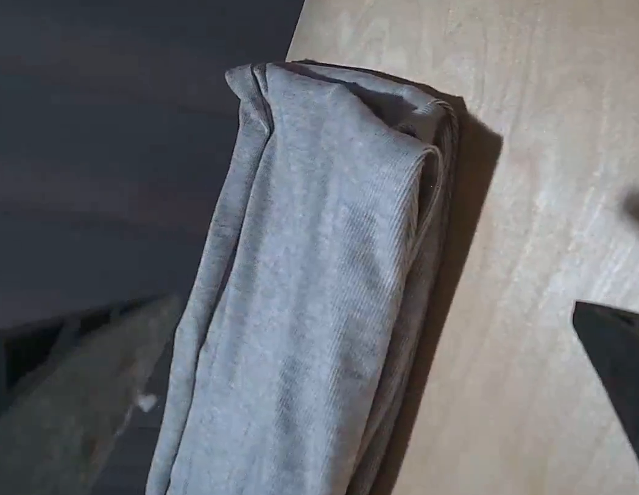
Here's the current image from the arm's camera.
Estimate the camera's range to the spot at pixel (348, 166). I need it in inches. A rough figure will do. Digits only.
9
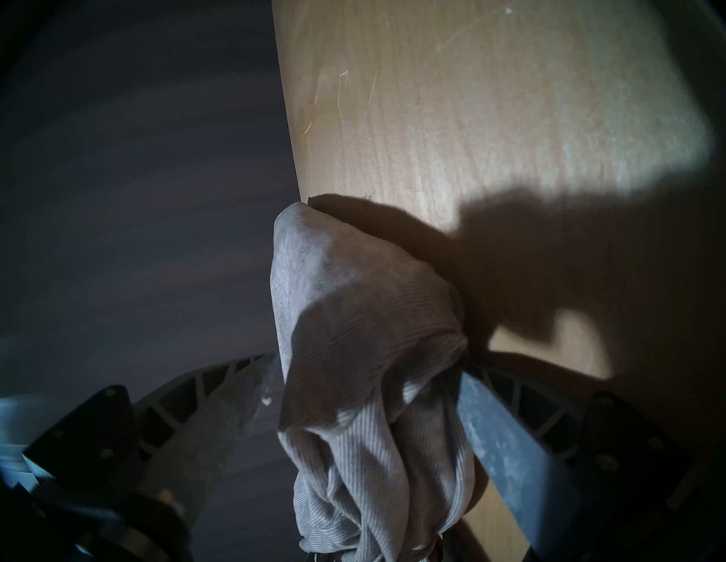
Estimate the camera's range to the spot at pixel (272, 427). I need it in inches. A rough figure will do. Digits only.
40
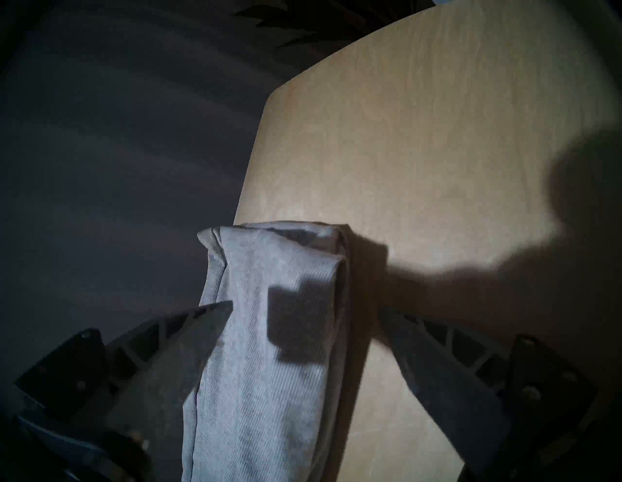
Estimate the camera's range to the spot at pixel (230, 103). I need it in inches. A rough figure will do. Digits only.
29
